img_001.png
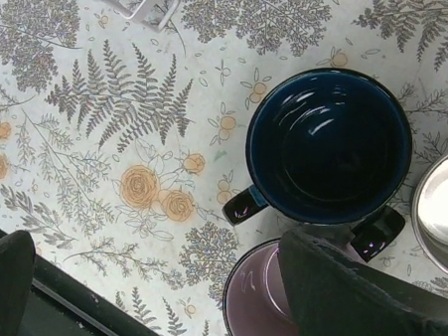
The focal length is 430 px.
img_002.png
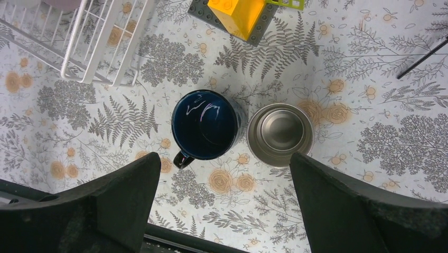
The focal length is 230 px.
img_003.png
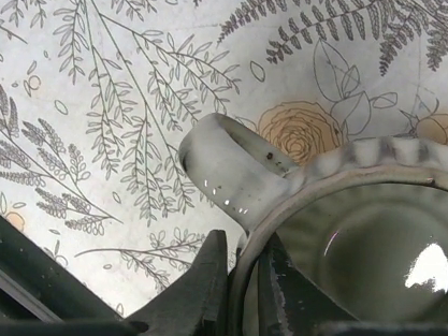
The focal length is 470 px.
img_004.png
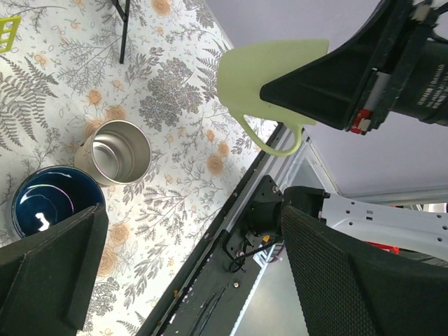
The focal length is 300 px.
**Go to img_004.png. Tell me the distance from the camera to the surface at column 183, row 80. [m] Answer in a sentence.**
That's 0.541 metres.

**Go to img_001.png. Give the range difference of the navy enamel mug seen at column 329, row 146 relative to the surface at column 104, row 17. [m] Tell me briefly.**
Estimated -0.064 metres.

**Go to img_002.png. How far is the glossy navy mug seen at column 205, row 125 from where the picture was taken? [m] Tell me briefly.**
Looks like 0.369 metres.

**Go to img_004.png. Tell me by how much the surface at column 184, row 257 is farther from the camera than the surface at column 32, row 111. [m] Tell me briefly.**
Just about 0.123 metres.

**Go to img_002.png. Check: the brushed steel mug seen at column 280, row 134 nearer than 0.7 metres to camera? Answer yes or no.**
Yes.

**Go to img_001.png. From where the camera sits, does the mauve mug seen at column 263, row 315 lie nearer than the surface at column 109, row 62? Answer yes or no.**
Yes.

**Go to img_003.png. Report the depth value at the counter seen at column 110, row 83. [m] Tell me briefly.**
About 0.207 metres.

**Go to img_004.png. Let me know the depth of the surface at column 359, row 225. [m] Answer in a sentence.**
It's 0.458 metres away.

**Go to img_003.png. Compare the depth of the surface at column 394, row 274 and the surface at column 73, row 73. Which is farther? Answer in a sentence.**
The surface at column 73, row 73 is further away.

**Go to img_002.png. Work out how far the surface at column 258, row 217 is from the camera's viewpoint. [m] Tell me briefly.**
0.365 metres.

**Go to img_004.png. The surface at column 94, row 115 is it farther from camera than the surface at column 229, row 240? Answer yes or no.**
No.

